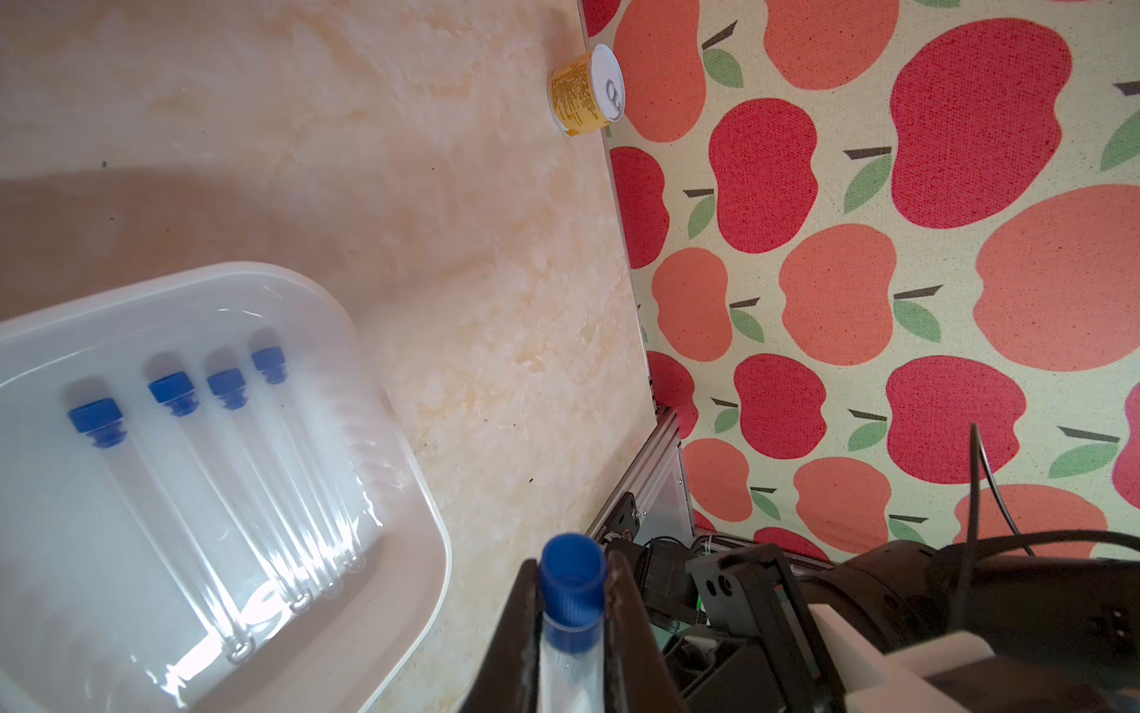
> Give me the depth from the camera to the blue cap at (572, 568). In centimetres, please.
Around 8.9 centimetres
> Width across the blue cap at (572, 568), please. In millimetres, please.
Around 13 millimetres
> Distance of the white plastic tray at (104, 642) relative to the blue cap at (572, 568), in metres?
Around 0.271 metres
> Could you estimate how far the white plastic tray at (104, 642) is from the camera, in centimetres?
Around 19.9 centimetres
